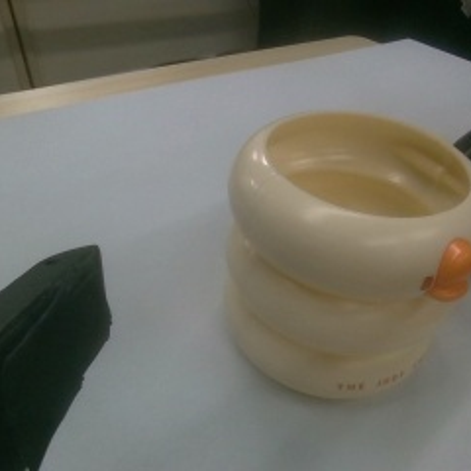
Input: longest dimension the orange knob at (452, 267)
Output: 2.0cm
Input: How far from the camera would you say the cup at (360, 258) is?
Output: 13.4cm
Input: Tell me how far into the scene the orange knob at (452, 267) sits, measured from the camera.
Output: 13.4cm
